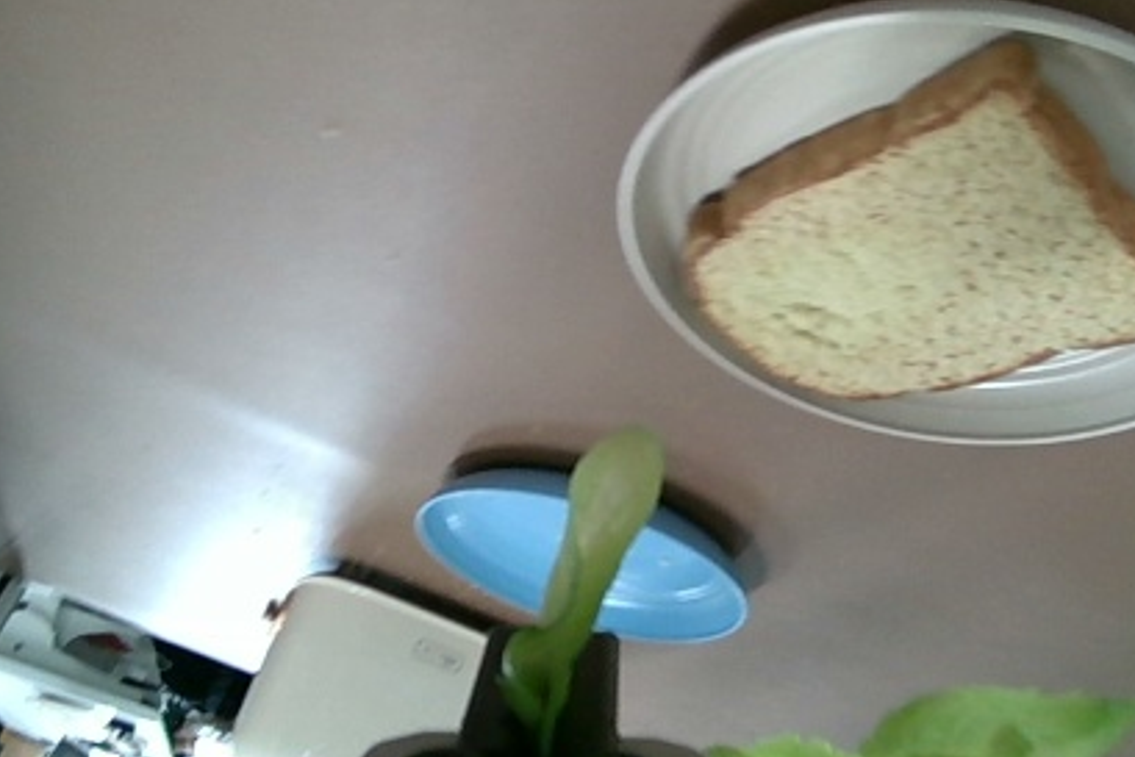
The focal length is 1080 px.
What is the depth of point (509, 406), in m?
0.542
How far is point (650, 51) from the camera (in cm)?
32.3
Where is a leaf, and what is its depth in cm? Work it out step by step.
Pixel: (1069, 730)
Endpoints: (877, 725), (1114, 744)
Size in pixels = √((1114 - 877)² + (744 - 725)²) = 238 px
True size ≈ 4.1 cm
Distance from the camera = focal length · true size / size in pixels = 1080 · 4.1 / 238 = 18.6 cm
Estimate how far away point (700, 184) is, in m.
0.344
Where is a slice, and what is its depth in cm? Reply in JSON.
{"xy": [939, 242], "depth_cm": 31.6}
